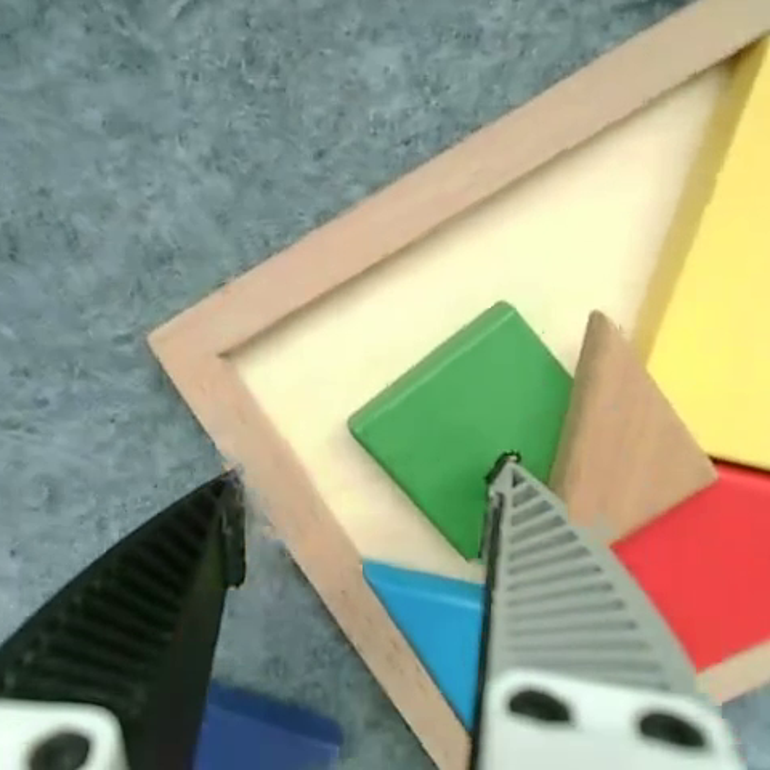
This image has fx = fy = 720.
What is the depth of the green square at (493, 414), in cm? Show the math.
Real size ≈ 3.5 cm
Endpoints: (406, 494), (554, 359)
Size in pixels = sqrt((554 - 406)^2 + (494 - 359)^2) = 200 px
Distance from the camera = focal length * real size / size in pixels = 720 * 3.5 / 200 = 12.6 cm
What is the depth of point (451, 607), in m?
0.14
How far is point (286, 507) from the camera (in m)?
0.13
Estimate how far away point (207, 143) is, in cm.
12.7
